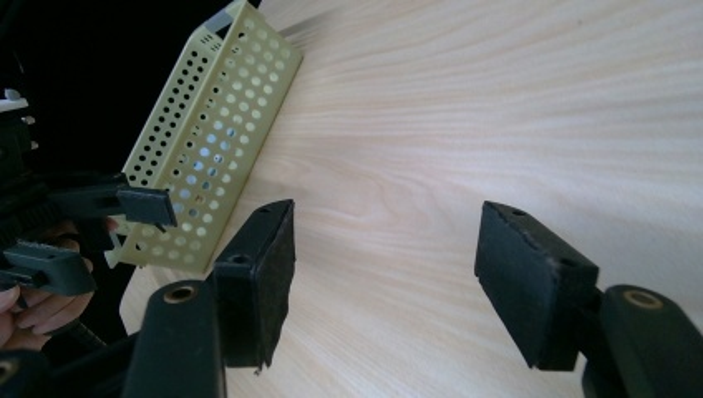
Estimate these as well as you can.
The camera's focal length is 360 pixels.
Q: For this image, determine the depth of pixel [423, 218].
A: 0.202 m
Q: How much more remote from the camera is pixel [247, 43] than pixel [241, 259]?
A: 0.290 m
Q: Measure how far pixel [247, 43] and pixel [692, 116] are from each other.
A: 0.349 m
